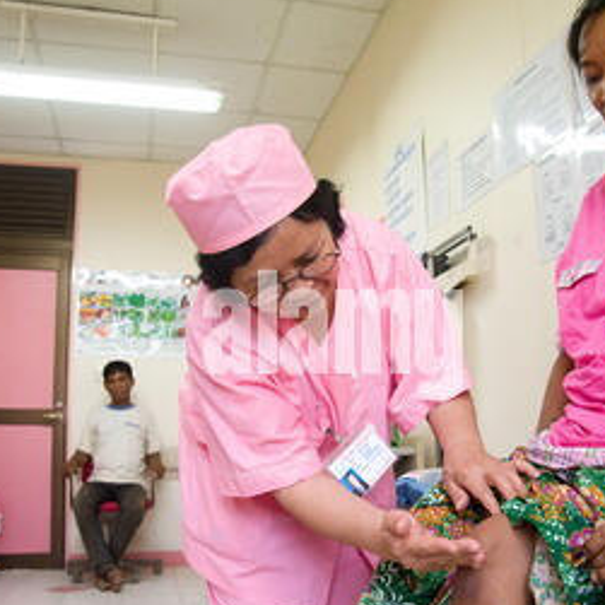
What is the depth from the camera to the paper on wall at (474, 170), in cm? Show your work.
Edges: (490, 132), (460, 207)
Actual span parallel to the image plane ≈ 30.9 cm
Span in the image = √((490 − 460)² + (207 − 132)²) = 81 px
Focal length ≈ 700 px
Depth = focal length × actual span / span in the image = 700 × 30.9 / 81 = 267.0 cm
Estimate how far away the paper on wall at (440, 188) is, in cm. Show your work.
Edges: (438, 143), (438, 225)
Actual span parallel to the image plane ≈ 35.6 cm
Span in the image = 225 − 143 = 82 px
Depth = focal length × actual span / span in the image = 700 × 35.6 / 82 = 303.9 cm
